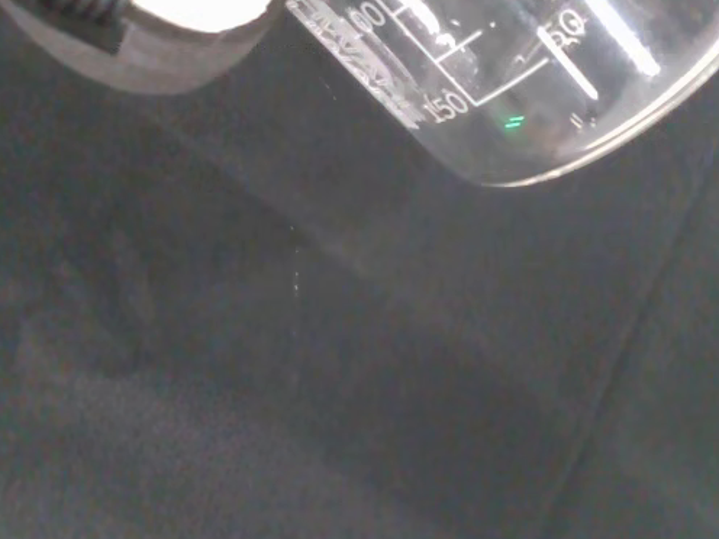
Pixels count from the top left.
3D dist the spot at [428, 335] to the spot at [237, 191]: 9.4 centimeters
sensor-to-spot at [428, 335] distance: 33.2 centimeters
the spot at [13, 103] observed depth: 24.9 centimeters
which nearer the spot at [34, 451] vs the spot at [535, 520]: the spot at [34, 451]
